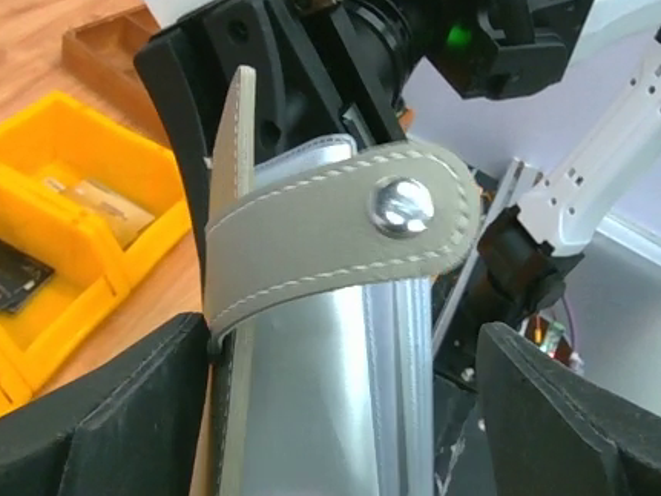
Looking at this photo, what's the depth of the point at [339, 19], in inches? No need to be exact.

About 9 in from the camera.

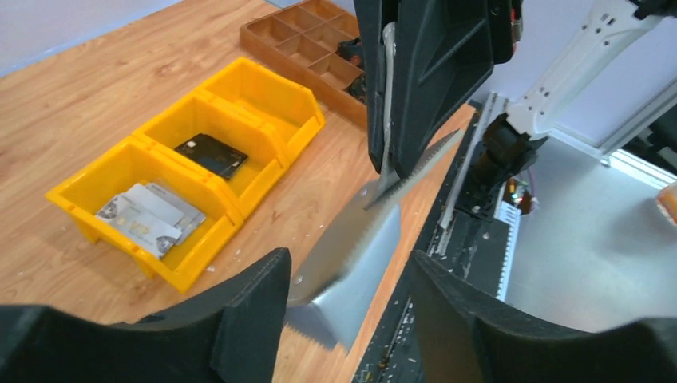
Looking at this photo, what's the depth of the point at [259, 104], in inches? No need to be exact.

About 25 in from the camera.

